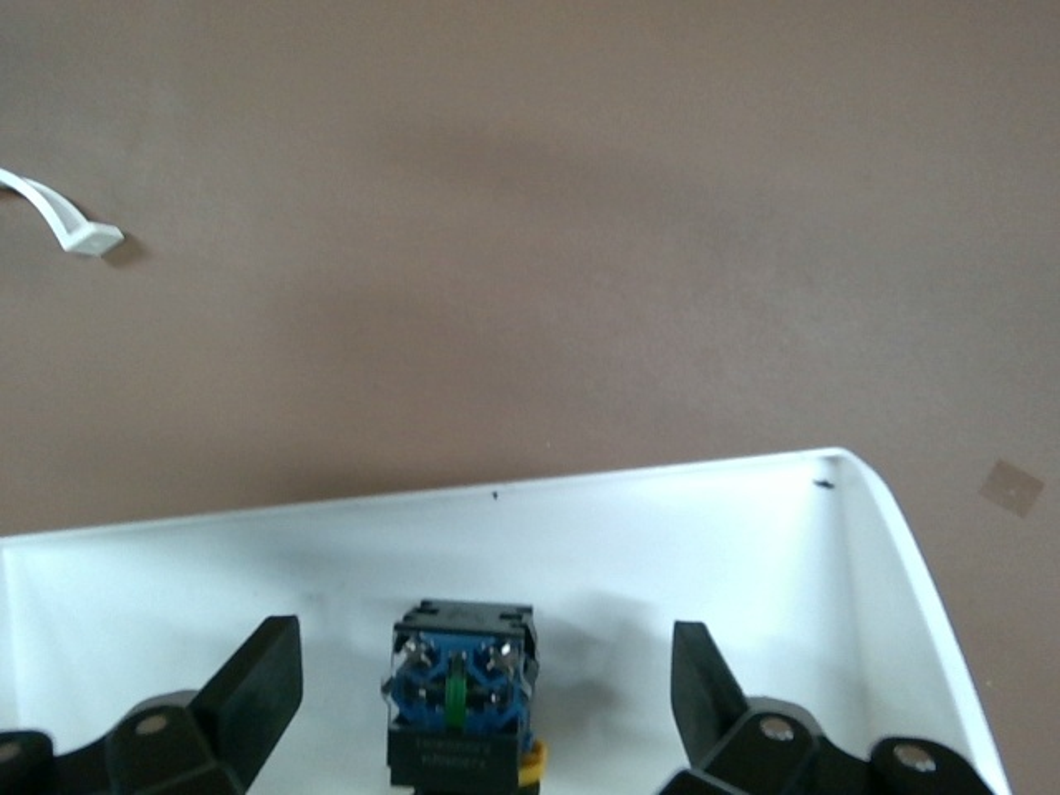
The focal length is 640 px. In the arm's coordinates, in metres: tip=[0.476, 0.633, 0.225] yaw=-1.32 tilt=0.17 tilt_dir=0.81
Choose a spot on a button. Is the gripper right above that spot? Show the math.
Button: pixel (461, 696)
Spot straight below the gripper: (495, 626)
Error right in the picture ≈ -0.008 m
Error up in the picture ≈ -0.015 m
Picture right, in the arm's axes = (cos(yaw), sin(yaw)) = (cos(-1.32), sin(-1.32)) = (0.248, -0.969)
Picture up, in the arm's axes = (-sin(yaw), cos(yaw)) = (0.969, 0.248)
Move = error right × picture right + error up × picture up = -0.008 × (0.248, -0.969) + (-0.015) × (0.969, 0.248) = (-0.017, 0.004) m
Goal = tip + move = (0.476, 0.633) + (-0.017, 0.004) = (0.459, 0.637) m
Length of the move = √((-0.017)² + 0.004²) = 0.017 m
Lined up (within 0.02 m)? 0.017 < 0.02, so yes
